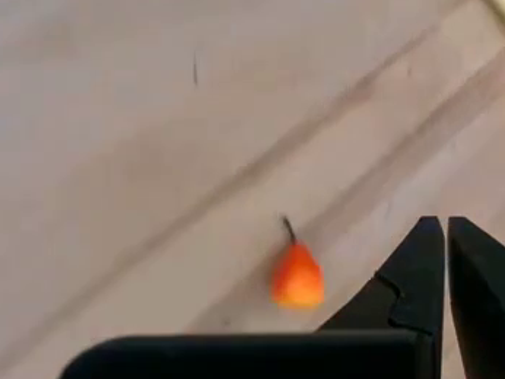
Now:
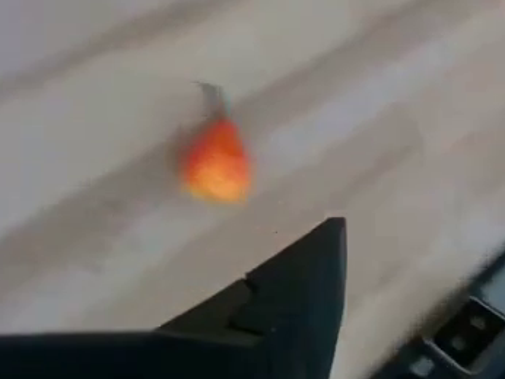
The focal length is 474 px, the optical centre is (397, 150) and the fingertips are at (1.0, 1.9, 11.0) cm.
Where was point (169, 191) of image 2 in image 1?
[265, 306]
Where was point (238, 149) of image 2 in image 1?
[313, 263]
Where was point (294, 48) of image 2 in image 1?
[340, 176]
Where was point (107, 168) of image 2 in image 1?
[218, 296]
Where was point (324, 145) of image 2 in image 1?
[376, 245]
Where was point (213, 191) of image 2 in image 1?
[298, 300]
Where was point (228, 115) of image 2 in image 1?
[299, 238]
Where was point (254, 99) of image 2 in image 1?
[317, 221]
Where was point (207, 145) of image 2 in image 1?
[291, 265]
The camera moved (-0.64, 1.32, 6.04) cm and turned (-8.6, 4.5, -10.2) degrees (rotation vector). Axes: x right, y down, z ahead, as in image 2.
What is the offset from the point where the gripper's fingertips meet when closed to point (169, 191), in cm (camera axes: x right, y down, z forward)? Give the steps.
Same point in image 1: (265, 306)
Lens distortion: small
With the camera's turn undone = (265, 306) rotated by (8.6, -4.5, 10.2) degrees = (210, 205)
Disparity in x = 210 - 169 = 41 px
Pixels from centre = 210 - 397 = -187 px
Depth = (focal length · move right - pixels from centre · move ahead) / disparity = (474 · (-0.64) - (-187) · 6.04) / 41 = (-303.36 - (-1129.48)) / 41 = 826.12 / 41 = 20.1 cm
Right of the camera = (x - centre x) · depth / focal length = (169 - 397) · 20.1 / 474 = -9.7 cm
Down from the camera = (y - centre y) · depth / focal length = (191 - 150) · 20.1 / 474 = 1.7 cm
From the fingertips = (right, down, depth) - fingertips = (-9.7, 1.7, 20.1) - (1.0, 1.9, 11.0) = (-10.7, -0.2, 9.1) cm
Is that point where the fingertips would close? no
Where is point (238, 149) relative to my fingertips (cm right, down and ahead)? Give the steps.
Same point in image 1: (313, 263)
Lens distortion: small
With the camera's turn undone = (313, 263) rotated by (8.6, -4.5, 10.2) degrees = (264, 172)
Disparity in x = 264 - 238 = 26 px
Pixels from centre = 264 - 397 = -133 px
Depth = (focal length · move right - pixels from centre · move ahead) / disparity = (474 · (-0.64) - (-133) · 6.04) / 26 = (-303.36 - (-803.32)) / 26 = 499.96 / 26 = 19.2 cm
Right of the camera = (x - centre x) · depth / focal length = (238 - 397) · 19.2 / 474 = -6.4 cm
Down from the camera = (y - centre y) · depth / focal length = (149 - 150) · 19.2 / 474 = 0.0 cm
From the fingertips = (right, down, depth) - fingertips = (-6.4, 0.0, 19.2) - (1.0, 1.9, 11.0) = (-7.4, -1.9, 8.2) cm
Is that point where the fingertips would close? no
